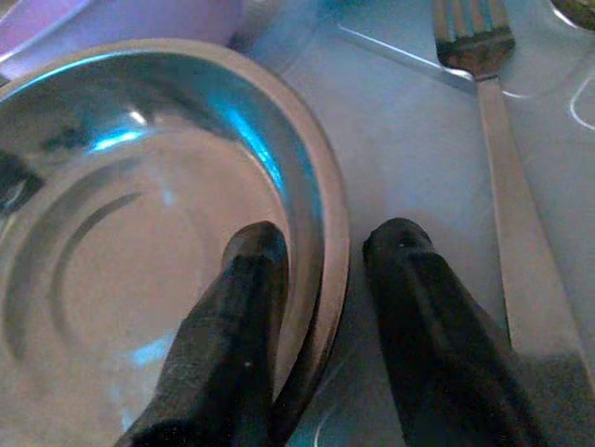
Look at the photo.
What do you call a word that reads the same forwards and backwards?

It's called a palindrome.

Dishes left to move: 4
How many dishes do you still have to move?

4 dishes.

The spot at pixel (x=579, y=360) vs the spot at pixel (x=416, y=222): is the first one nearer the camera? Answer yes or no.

Yes

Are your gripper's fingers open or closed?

Open, around the dish's rim.

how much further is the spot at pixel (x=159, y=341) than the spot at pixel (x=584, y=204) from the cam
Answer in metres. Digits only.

0.023

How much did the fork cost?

I can't tell the fork's price from a photo.

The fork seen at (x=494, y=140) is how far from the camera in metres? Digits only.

0.101

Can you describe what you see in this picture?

My two dark gripper fingers are on either side of the rim of a shiny metal dish, with a fork to the right and part of a purple item at the top left.

